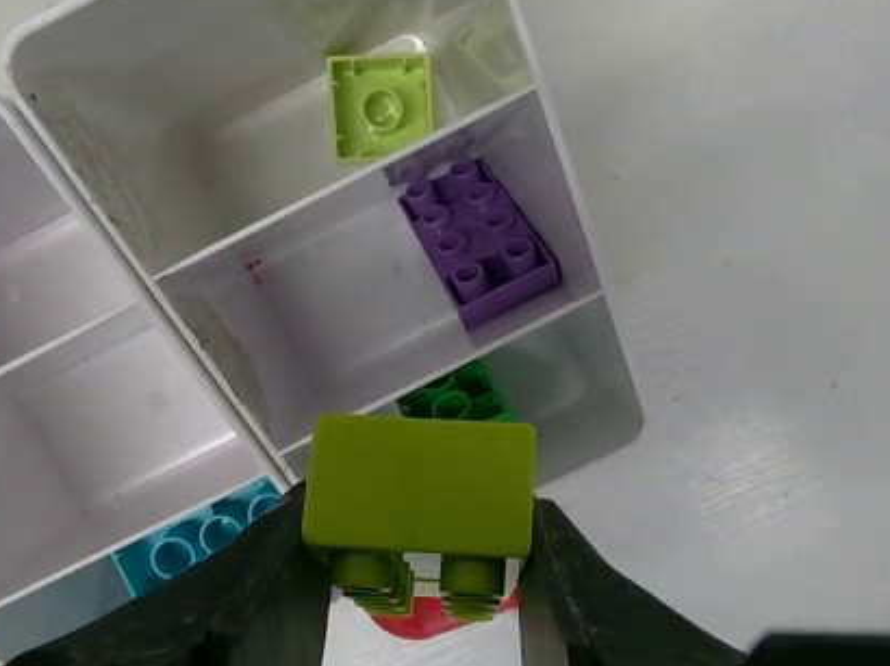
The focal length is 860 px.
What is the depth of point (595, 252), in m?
0.207
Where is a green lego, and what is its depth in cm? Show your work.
Pixel: (437, 487)
Edges: (304, 510), (530, 522)
Span in pixels = √((530 - 304)² + (522 - 510)²) = 226 px
Physical span ≈ 3.1 cm
Depth = focal length × physical span / span in pixels = 860 × 3.1 / 226 = 11.8 cm
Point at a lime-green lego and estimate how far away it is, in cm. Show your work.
Pixel: (383, 92)
Edges: (332, 109), (432, 103)
Span in pixels = √((432 - 332)² + (109 - 103)²) = 100 px
Physical span ≈ 3.2 cm
Depth = focal length × physical span / span in pixels = 860 × 3.2 / 100 = 27.5 cm
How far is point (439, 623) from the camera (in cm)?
28.9
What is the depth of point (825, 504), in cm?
32.7
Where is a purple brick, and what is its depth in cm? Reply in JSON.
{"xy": [489, 259], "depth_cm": 25.5}
